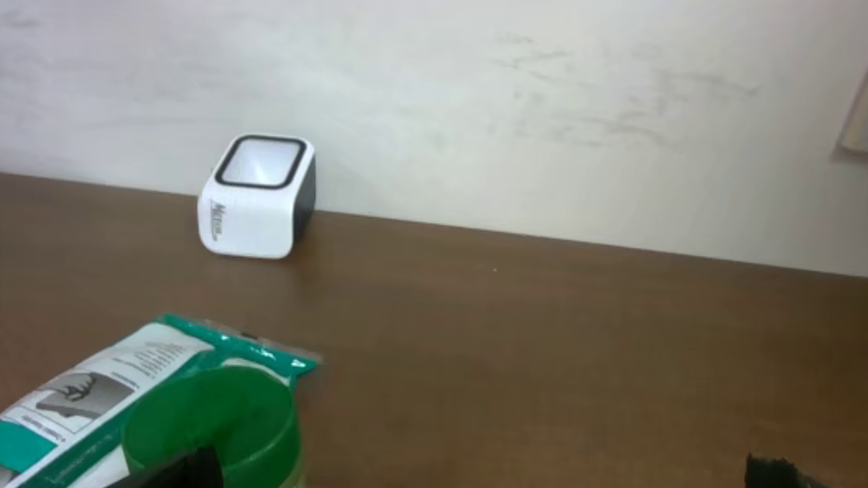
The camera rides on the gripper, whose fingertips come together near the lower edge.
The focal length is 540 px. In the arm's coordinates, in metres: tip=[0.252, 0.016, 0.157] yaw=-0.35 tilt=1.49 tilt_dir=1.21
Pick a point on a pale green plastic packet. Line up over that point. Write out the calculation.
Pale green plastic packet: pixel (43, 447)
Going straight down, the gripper lands: below the image
Error right in the image ≈ -0.211 m
Error up in the image ≈ 0.133 m
Image right, in the arm's axes = (cos(yaw), sin(yaw)) = (cos(-0.35), sin(-0.35)) = (0.939, -0.343)
Image up, in the arm's axes = (-sin(yaw), cos(yaw)) = (0.343, 0.939)
Move = error right * image right + error up * image up = -0.211 * (0.939, -0.343) + 0.133 * (0.343, 0.939) = (-0.153, 0.197) m
Target = tip + move = (0.252, 0.016) + (-0.153, 0.197) = (0.099, 0.213) m
Length of the move = sqrt((-0.153)^2 + 0.197^2) = 0.249 m
Lined up before moving (within 0.02 m)? 0.249 >= 0.02, so no
